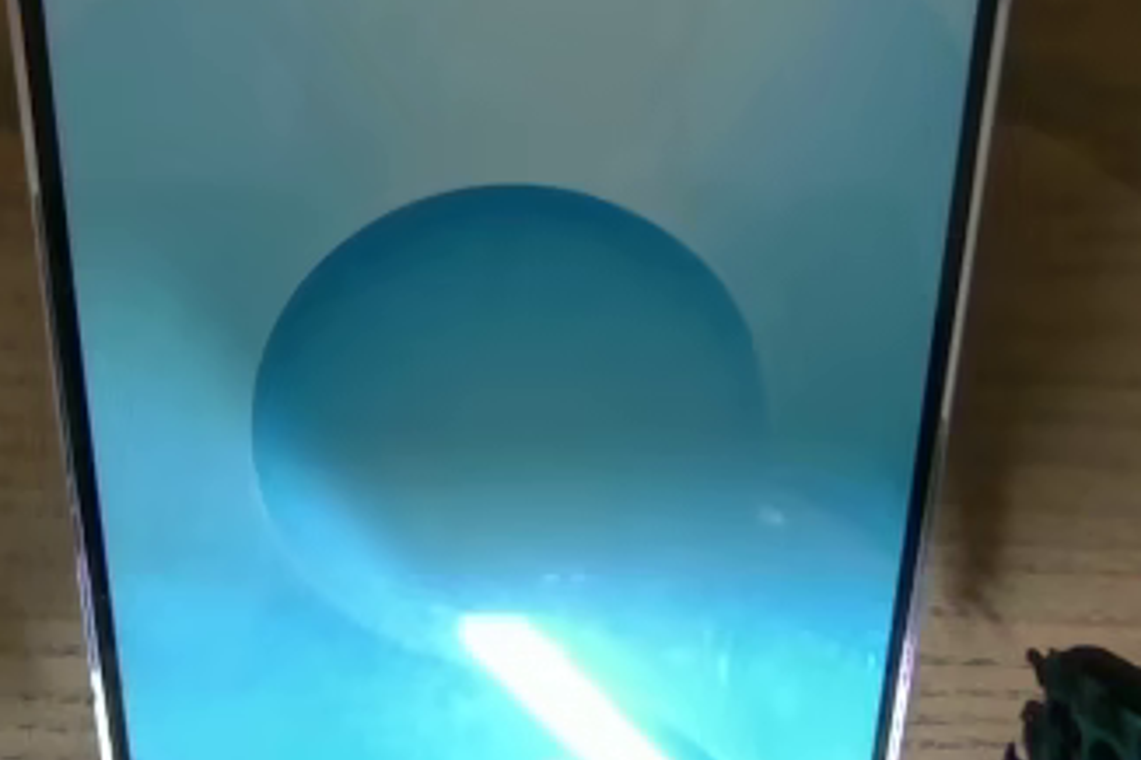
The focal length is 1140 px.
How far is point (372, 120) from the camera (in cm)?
8.3
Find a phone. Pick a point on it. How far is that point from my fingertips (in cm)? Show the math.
Where the fingertips would meet: pixel (469, 712), depth ~ 9.5 cm
Phone: pixel (509, 75), depth ~ 8.3 cm
Ahead = object depth - fingertip depth = 8.3 - 9.5 = -1.2 cm
Right of the fingertips ~ 0.3 cm
Down from the fingertips ~ -5.1 cm
Straight-line distance = sqrt(ahead**2 + right**2 + down**2) = sqrt((-1.2)**2 + 0.3**2 + (-5.1)**2) = 5.2 cm
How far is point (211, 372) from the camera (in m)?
0.088
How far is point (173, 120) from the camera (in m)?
0.082
